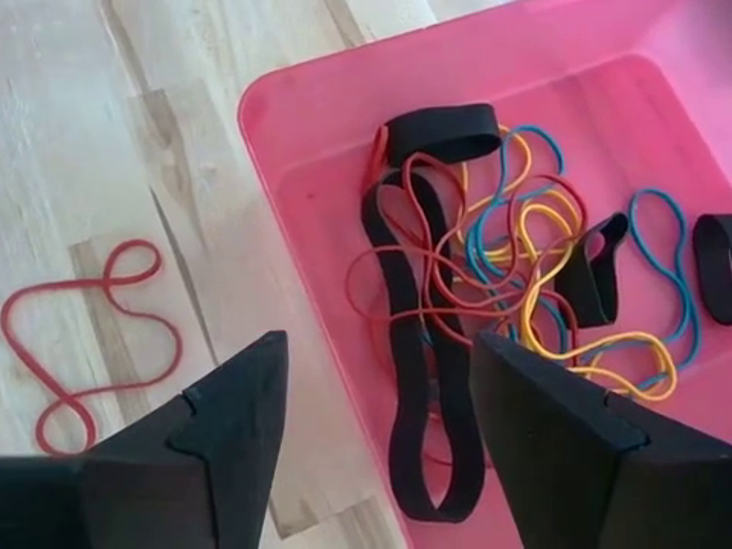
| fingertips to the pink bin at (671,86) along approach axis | 20.7 cm |
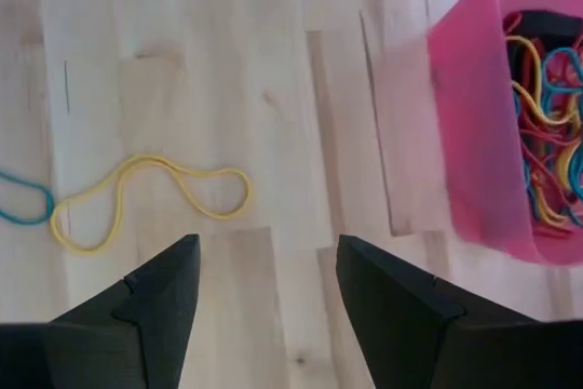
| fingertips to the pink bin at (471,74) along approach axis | 14.3 cm |
